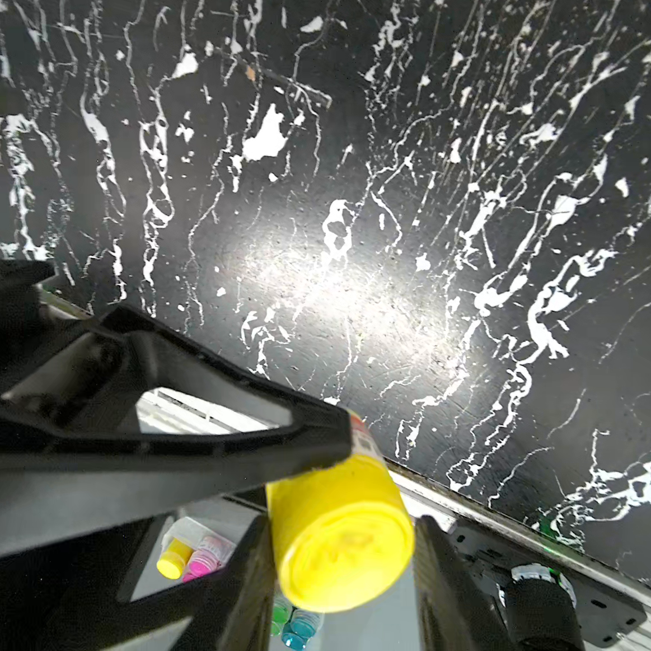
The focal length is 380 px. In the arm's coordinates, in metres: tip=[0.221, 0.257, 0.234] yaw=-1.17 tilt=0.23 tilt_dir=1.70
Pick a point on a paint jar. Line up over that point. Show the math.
Paint jar: pixel (336, 512)
Spot straight below the gripper: (351, 535)
Offset right in the image ≈ 0.000 m
Offset up in the image ≈ 0.017 m
Image right, in the arm's axes = (cos(yaw), sin(yaw)) = (cos(-1.17), sin(-1.17)) = (0.390, -0.921)
Image up, in the arm's axes = (-sin(yaw), cos(yaw)) = (0.921, 0.390)
Move = offset right * image right + offset up * image up = 0.000 * (0.390, -0.921) + 0.017 * (0.921, 0.390) = (0.016, 0.007) m
Goal = tip + move = (0.221, 0.257) + (0.016, 0.007) = (0.237, 0.264) m
Length of the move = sqrt(0.016^2 + 0.007^2) = 0.017 m
Lined up to begin with (within 0.02 m)? 0.017 < 0.02, so yes
